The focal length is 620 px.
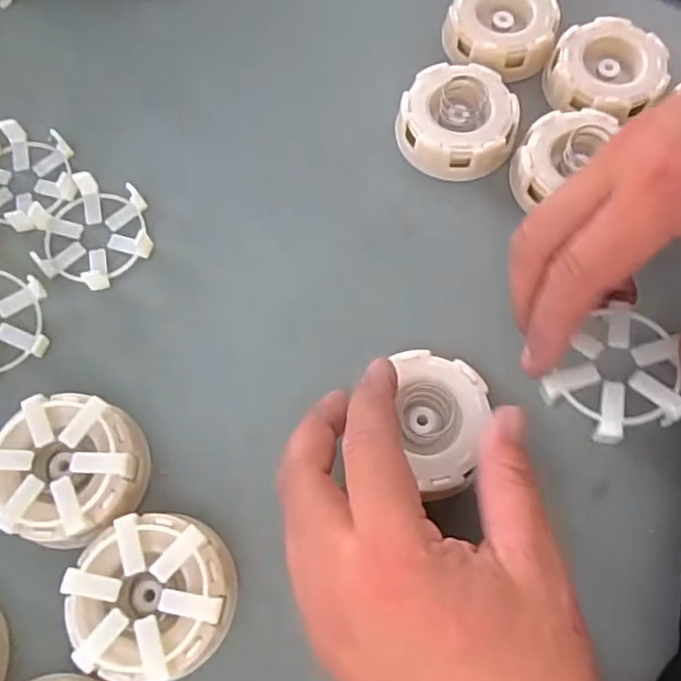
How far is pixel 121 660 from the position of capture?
227 mm

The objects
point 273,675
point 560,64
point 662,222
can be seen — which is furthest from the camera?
point 560,64

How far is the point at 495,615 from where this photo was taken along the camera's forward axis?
0.18 m

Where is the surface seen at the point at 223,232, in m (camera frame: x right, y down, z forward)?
(-0.060, -0.055, 0.316)

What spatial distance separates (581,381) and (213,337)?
0.17 m

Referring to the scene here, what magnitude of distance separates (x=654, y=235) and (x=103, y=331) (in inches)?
9.47

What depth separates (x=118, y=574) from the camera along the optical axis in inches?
9.35

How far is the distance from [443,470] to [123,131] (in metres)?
0.25

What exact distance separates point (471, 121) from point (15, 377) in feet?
0.85

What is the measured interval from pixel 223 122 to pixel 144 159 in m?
0.05

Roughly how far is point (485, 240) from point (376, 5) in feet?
0.57

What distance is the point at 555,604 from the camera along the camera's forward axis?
19.3 centimetres

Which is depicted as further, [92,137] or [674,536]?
[92,137]

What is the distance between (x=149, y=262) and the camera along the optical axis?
309 millimetres

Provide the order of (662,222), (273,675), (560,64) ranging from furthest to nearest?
(560,64) → (273,675) → (662,222)

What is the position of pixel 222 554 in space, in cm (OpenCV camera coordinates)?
(-4.8, 8.7, 25.1)

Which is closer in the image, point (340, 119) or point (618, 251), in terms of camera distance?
point (618, 251)

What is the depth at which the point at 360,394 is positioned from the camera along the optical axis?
23.4 centimetres

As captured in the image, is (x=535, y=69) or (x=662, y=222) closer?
(x=662, y=222)

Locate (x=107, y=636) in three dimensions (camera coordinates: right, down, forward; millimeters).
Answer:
(-86, 110, 228)

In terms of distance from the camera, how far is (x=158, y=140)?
1.107 ft

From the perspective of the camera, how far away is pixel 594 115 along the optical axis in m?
0.32

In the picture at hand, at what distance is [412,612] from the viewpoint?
182 millimetres
